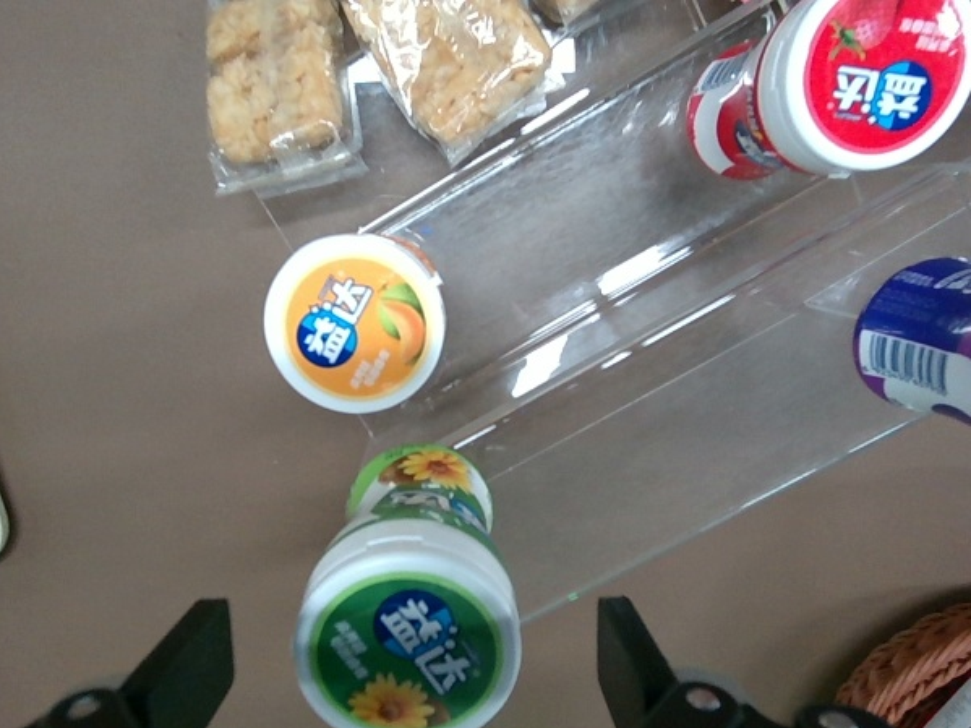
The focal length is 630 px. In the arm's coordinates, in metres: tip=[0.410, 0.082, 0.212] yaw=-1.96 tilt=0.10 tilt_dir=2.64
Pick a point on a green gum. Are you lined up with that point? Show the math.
Green gum: pixel (409, 646)
Going straight down, the gripper lands at: (420, 604)
Offset right in the image ≈ -0.002 m
Offset up in the image ≈ -0.003 m
Image right, in the arm's axes = (cos(yaw), sin(yaw)) = (cos(-1.96), sin(-1.96)) = (-0.379, -0.925)
Image up, in the arm's axes = (-sin(yaw), cos(yaw)) = (0.925, -0.379)
Move = offset right * image right + offset up * image up = -0.002 * (-0.379, -0.925) + (-0.003) * (0.925, -0.379) = (-0.002, 0.003) m
Target = tip + move = (0.410, 0.082) + (-0.002, 0.003) = (0.408, 0.085) m
Length of the move = sqrt((-0.002)^2 + 0.003^2) = 0.004 m
Lined up (within 0.02 m)? 0.004 < 0.02, so yes
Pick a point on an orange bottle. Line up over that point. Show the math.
Orange bottle: pixel (357, 321)
Going straight down, the gripper lands at: (420, 604)
Offset right in the image ≈ -0.020 m
Offset up in the image ≈ 0.065 m
Image right, in the arm's axes = (cos(yaw), sin(yaw)) = (cos(-1.96), sin(-1.96)) = (-0.379, -0.925)
Image up, in the arm's axes = (-sin(yaw), cos(yaw)) = (0.925, -0.379)
Move = offset right * image right + offset up * image up = -0.020 * (-0.379, -0.925) + 0.065 * (0.925, -0.379) = (0.068, -0.006) m
Target = tip + move = (0.410, 0.082) + (0.068, -0.006) = (0.478, 0.076) m
Length of the move = sqrt(0.068^2 + (-0.006)^2) = 0.068 m
Lined up already (within 0.02 m)? 0.068 >= 0.02, so no
